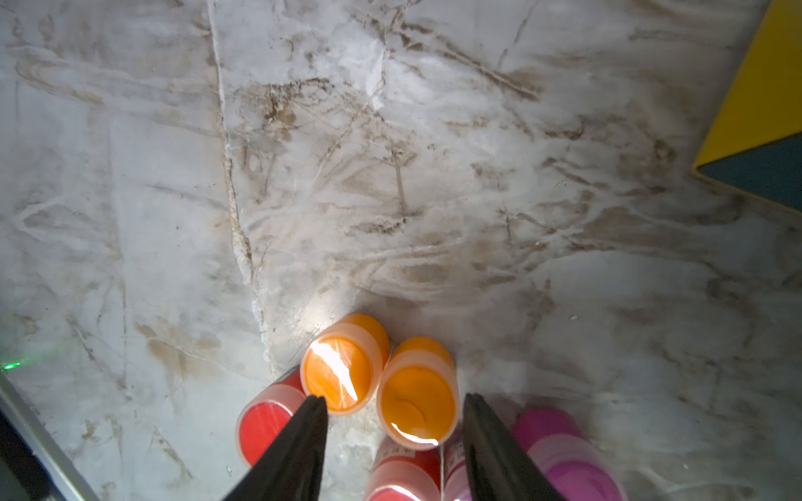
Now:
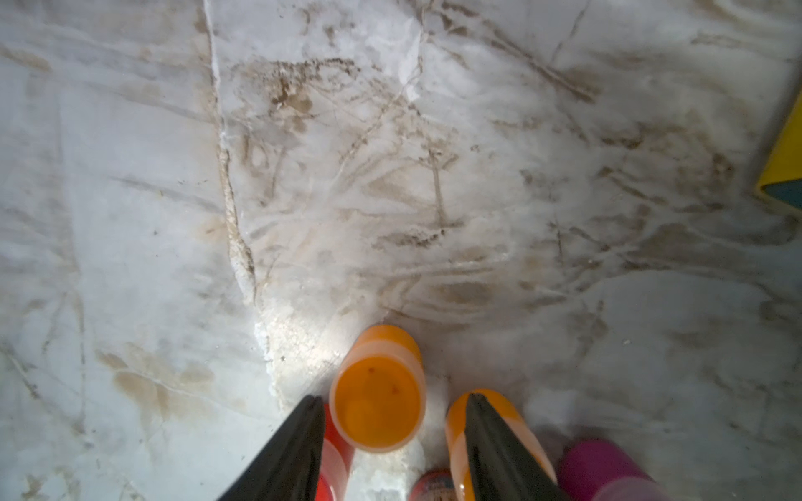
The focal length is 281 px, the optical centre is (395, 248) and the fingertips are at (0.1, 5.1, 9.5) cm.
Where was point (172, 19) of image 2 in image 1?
[189, 57]
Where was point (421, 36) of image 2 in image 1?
[384, 54]
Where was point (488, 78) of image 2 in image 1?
[441, 85]
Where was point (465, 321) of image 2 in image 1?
[425, 298]
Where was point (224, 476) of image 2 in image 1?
[229, 428]
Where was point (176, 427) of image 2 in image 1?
[193, 385]
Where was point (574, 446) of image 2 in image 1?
[525, 413]
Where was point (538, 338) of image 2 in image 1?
[490, 314]
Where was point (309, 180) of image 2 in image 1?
[294, 180]
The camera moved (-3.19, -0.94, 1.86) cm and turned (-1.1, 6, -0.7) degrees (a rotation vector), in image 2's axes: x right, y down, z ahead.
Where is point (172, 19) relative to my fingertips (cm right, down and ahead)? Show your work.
In image 1: (189, 57)
Lens distortion: small
Without the rotation = (189, 57) rotated by (1.1, -6, 0.7) degrees = (139, 28)
Disparity in x = 139 − 172 = -33 px
Pixels from centre = 139 − 395 = -256 px
Depth = (focal length × move right − pixels from centre × move ahead) / disparity = (281 × (-3.19) − (-256) × 1.86) / (-33) = (-896.39 − (-476.16)) / (-33) = -420.23 / (-33) = 12.7 cm
Right of the camera ≈ -10.1 cm
Down from the camera ≈ -9.7 cm
Offset = (right, down, depth) − fingertips = (-10.1, -9.7, 12.7) − (0.1, 5.1, 9.5) = (-10.2, -14.8, 3.2) cm
Between the fingers? no
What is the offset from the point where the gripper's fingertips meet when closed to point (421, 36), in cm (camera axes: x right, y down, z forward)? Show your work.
In image 1: (384, 54)
Lens distortion: small
Without the rotation = (384, 54) rotated by (1.1, -6, 0.7) degrees = (356, 44)
Disparity in x = 356 − 421 = -65 px
Pixels from centre = 356 − 395 = -39 px
Depth = (focal length × move right − pixels from centre × move ahead) / disparity = (281 × (-3.19) − (-39) × 1.86) / (-65) = (-896.39 − (-72.54)) / (-65) = -823.85 / (-65) = 12.7 cm
Right of the camera ≈ 1.2 cm
Down from the camera ≈ -9.0 cm
Offset = (right, down, depth) − fingertips = (1.2, -9.0, 12.7) − (0.1, 5.1, 9.5) = (1.1, -14.1, 3.2) cm
Between the fingers? no
